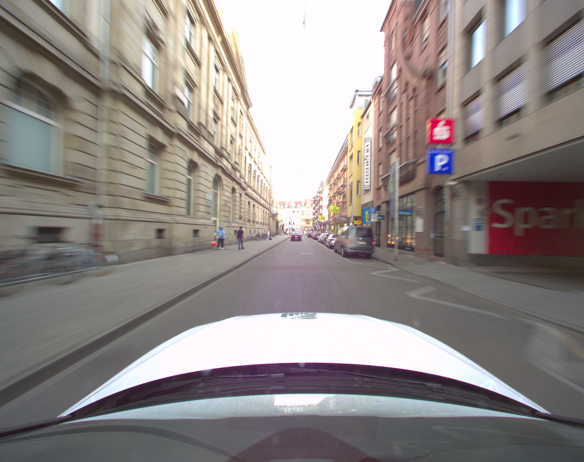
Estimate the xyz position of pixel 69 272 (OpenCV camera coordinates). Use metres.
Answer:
(-5.62, 1.05, 5.42)

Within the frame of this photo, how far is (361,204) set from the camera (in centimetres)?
2702

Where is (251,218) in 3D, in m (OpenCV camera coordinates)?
(-7.03, -1.73, 34.48)

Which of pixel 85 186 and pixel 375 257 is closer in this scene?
pixel 85 186

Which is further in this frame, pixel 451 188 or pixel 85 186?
pixel 451 188

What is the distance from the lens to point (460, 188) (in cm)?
1058

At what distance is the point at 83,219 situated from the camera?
750 cm

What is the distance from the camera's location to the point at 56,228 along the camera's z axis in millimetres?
6692

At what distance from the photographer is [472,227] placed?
10.4 meters

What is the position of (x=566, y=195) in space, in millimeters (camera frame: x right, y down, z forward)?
(12867, -1588, 10385)

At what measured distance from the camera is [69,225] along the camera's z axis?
7.02 meters

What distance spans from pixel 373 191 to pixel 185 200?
17.9 meters

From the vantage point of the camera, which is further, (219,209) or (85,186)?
(219,209)

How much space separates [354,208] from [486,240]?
17.2 m

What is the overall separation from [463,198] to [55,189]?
52.4 ft

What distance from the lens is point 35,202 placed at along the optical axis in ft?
20.5

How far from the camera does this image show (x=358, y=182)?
2842 cm

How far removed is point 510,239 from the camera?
10435mm

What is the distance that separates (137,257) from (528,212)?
17788 millimetres

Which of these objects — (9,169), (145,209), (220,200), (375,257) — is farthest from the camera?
(220,200)

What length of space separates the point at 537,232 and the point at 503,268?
2856mm

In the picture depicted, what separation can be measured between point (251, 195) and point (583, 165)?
30202mm

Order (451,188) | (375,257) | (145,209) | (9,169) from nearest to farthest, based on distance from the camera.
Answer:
(9,169), (145,209), (451,188), (375,257)
